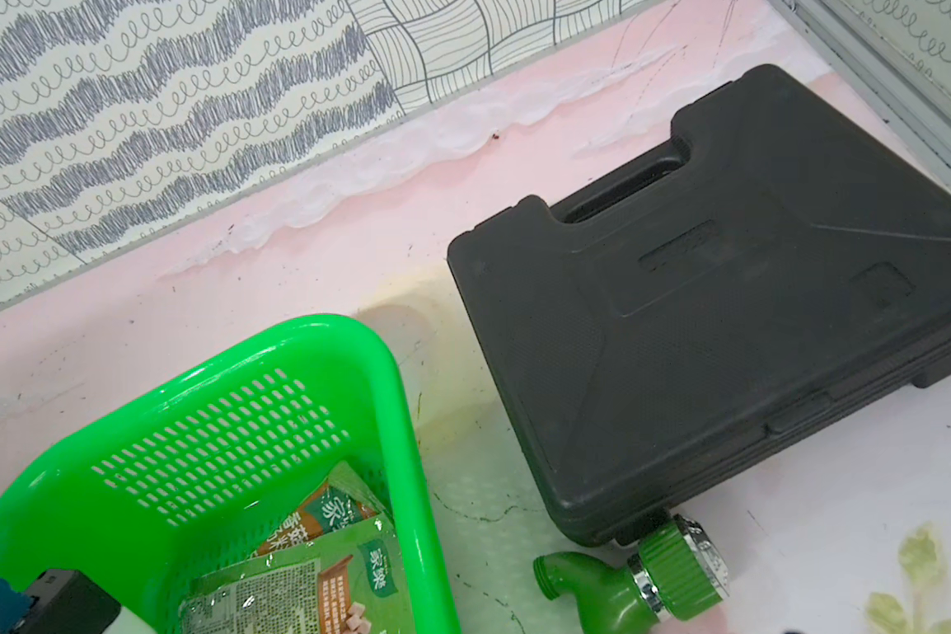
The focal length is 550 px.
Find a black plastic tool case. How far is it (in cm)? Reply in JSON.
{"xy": [763, 276], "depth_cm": 26.6}
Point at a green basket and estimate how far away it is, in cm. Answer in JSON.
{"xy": [158, 496], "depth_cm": 34.9}
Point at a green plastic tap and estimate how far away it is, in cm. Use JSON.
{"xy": [669, 579], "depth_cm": 24.1}
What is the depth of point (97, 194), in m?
0.585
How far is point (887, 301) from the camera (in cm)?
24.1
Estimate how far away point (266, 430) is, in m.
0.338
